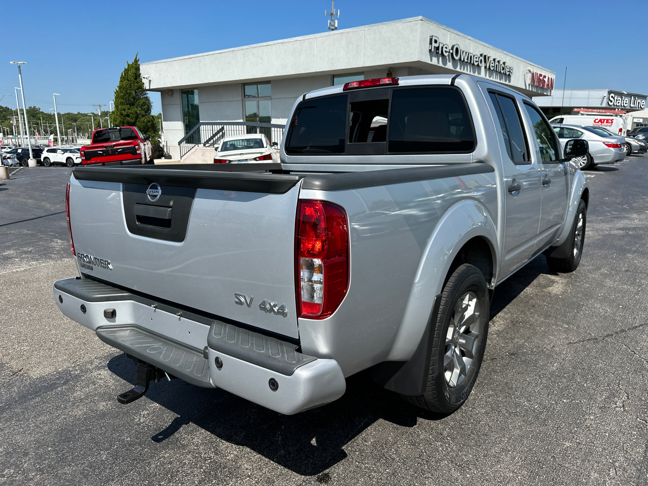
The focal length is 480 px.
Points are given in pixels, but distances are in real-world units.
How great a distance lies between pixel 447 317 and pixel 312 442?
106 cm

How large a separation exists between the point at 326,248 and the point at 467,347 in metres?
1.58

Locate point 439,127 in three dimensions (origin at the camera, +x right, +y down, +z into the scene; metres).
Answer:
(0.85, -0.85, 3.57)

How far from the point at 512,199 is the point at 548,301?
2066mm

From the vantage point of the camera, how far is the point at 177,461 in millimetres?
2637

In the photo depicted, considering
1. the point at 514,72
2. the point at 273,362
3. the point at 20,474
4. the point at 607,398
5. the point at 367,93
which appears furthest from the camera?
the point at 514,72

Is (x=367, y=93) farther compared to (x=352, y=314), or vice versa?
(x=367, y=93)

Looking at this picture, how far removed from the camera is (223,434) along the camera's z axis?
9.43 ft

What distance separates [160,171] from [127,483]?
161 centimetres

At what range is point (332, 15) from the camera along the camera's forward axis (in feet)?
145

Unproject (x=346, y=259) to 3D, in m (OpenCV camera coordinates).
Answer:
(0.09, 0.07, 2.04)

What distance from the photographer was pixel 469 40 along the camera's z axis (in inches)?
847

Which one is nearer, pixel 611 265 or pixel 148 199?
pixel 148 199

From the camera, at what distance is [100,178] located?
9.48ft

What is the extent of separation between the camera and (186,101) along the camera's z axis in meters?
30.5

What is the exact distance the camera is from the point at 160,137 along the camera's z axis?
33.8 meters

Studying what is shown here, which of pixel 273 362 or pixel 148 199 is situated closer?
pixel 273 362

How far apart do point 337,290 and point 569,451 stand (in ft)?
5.68

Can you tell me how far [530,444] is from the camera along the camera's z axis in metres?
2.73

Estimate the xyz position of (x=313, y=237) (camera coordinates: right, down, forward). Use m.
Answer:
(-0.04, -0.02, 1.98)

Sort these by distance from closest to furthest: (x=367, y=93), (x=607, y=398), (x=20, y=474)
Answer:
(x=20, y=474)
(x=607, y=398)
(x=367, y=93)

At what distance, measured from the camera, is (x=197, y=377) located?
2303 mm

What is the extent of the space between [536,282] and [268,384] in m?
4.69
